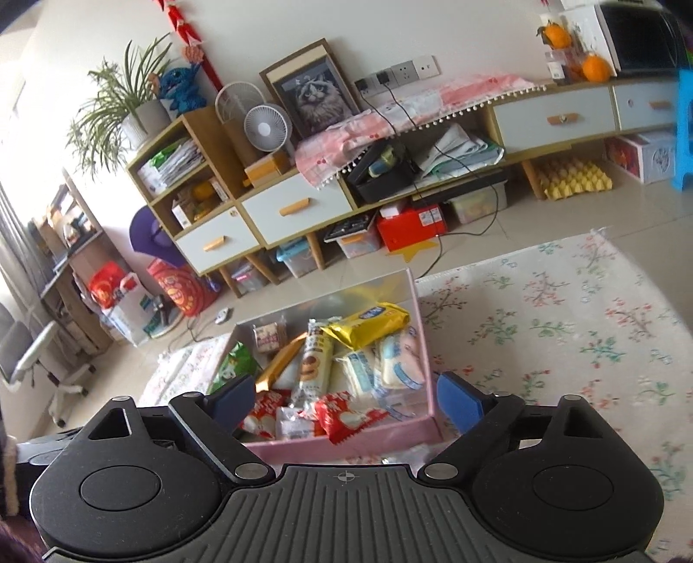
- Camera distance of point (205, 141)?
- 969 millimetres
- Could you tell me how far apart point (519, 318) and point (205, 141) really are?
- 1118 millimetres
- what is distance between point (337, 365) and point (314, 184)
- 798 millimetres
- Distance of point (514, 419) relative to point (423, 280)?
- 343 millimetres
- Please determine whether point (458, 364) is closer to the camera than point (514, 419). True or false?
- False
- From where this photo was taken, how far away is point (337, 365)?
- 343 millimetres
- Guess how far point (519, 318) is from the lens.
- 288 millimetres
